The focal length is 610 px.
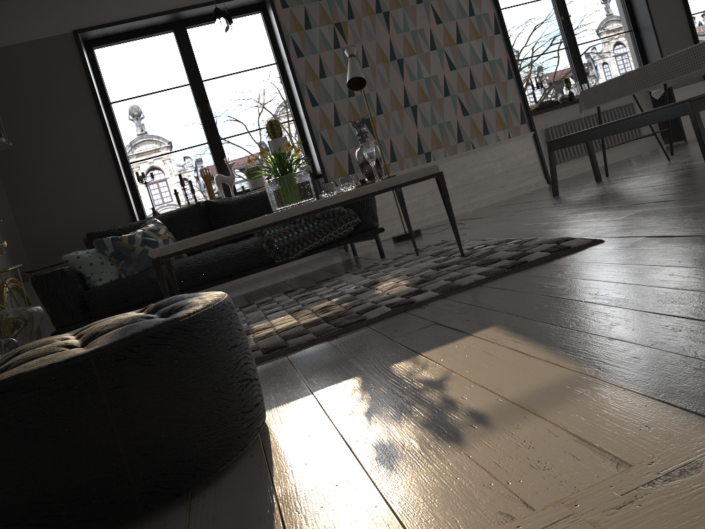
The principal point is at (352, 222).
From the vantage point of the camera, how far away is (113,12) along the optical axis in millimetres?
5532

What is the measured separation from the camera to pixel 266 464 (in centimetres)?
123

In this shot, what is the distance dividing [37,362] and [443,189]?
2227 millimetres

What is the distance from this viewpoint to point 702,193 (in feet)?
9.58

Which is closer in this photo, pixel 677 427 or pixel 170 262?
pixel 677 427

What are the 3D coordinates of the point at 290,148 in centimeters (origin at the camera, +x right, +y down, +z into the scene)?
(-33, -39, 319)

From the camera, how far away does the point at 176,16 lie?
18.7 ft

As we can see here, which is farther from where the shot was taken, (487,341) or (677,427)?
(487,341)

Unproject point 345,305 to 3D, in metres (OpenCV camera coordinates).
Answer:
(-0.03, 0.37, 2.69)

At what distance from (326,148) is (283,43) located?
42.4 inches

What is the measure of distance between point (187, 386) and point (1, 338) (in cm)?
223

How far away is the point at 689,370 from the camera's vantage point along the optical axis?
1071 millimetres

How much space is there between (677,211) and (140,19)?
15.7ft

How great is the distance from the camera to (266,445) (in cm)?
134

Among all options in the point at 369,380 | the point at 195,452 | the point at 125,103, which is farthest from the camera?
the point at 125,103

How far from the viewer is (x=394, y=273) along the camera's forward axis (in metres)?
3.22

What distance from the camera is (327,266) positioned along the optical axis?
491 cm

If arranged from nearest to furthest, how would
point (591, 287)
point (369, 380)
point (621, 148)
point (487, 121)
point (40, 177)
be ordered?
point (369, 380) < point (591, 287) < point (40, 177) < point (487, 121) < point (621, 148)

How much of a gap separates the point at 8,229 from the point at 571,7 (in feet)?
143

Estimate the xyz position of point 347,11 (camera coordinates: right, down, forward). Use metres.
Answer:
(-0.05, -2.10, 6.04)

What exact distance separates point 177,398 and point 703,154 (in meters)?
3.39

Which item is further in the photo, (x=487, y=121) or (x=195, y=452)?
(x=487, y=121)

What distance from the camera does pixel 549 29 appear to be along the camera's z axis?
136 ft
